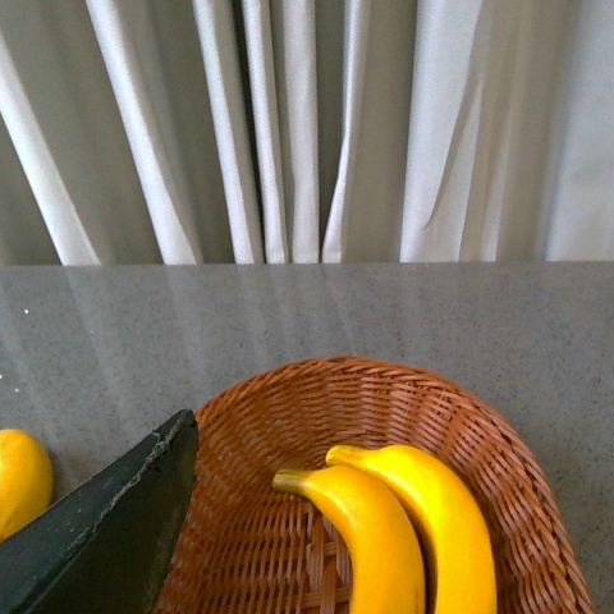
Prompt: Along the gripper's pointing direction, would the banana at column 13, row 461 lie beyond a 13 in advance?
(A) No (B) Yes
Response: A

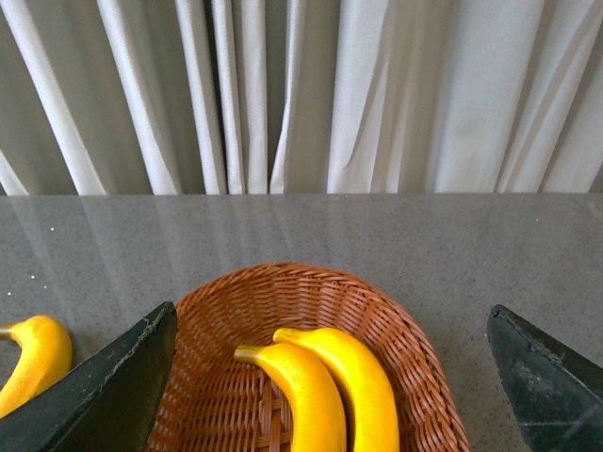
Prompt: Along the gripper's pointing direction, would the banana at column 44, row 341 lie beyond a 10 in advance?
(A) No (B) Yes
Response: A

